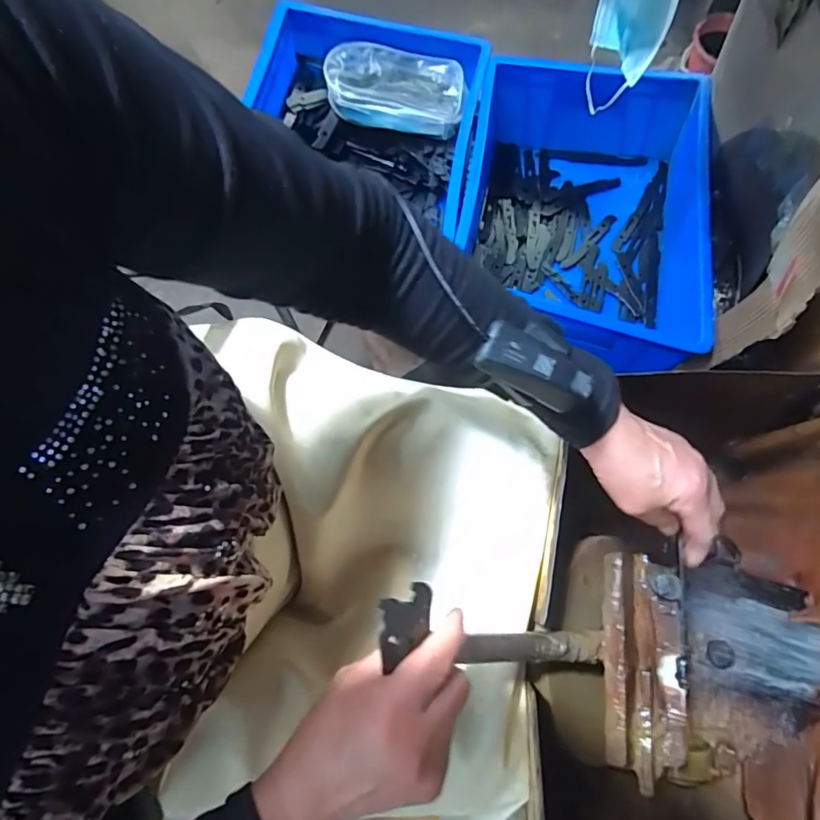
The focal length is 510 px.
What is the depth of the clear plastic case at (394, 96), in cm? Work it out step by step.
Opposite edges: (323, 75), (464, 100)
Real size ≈ 20.6 cm
Size in pixels = √((464 − 323)² + (100 − 75)²) = 143 px
Distance from the camera = focal length × real size ÷ size in pixels = 510 × 20.6 ÷ 143 = 73.5 cm
